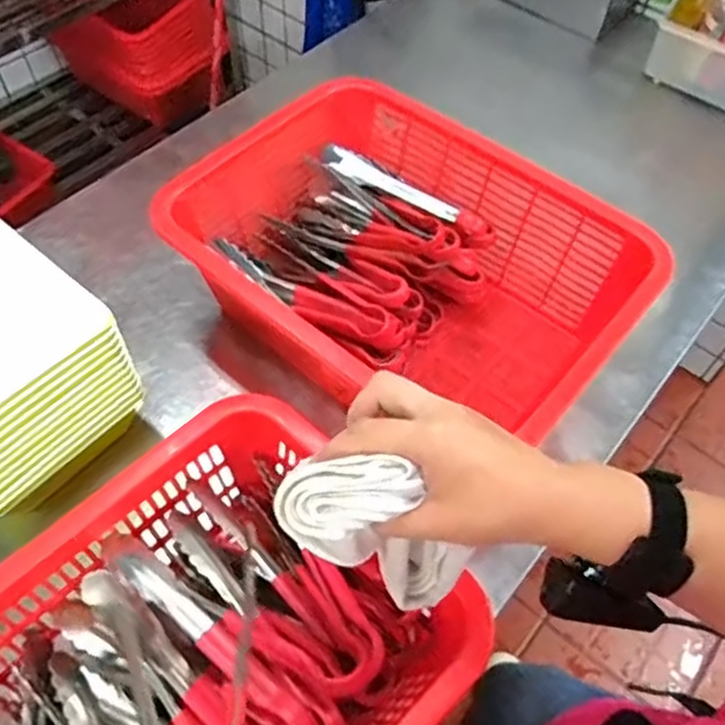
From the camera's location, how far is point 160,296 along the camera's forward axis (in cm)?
87.1

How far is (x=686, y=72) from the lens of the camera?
108.2cm

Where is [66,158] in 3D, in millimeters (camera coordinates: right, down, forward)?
(-808, -556, 1841)

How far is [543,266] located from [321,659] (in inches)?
20.34

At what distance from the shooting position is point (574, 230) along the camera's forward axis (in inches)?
30.15

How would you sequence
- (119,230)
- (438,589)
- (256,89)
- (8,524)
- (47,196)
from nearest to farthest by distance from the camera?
(438,589), (8,524), (119,230), (256,89), (47,196)

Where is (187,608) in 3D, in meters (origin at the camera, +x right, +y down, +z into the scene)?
(-0.141, 0.198, 0.543)

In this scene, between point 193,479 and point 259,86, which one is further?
point 259,86

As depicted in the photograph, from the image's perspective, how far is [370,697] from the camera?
0.559 metres

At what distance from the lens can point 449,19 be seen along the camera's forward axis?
117.7 centimetres

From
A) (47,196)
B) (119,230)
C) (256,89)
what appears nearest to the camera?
(119,230)

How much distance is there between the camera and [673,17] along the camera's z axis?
1.060 meters

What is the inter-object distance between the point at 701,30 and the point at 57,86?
6.019 ft

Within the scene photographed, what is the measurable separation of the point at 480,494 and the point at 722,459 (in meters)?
1.453

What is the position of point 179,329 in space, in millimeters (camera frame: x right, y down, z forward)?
(-234, -42, 864)

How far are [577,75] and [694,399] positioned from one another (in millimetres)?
911

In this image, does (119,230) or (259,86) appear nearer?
(119,230)

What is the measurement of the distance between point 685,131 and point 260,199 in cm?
73.9

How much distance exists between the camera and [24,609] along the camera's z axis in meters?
0.557

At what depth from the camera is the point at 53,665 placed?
1.841 feet

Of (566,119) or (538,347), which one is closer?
(538,347)

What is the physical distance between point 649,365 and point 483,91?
606mm

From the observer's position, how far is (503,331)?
0.838 metres
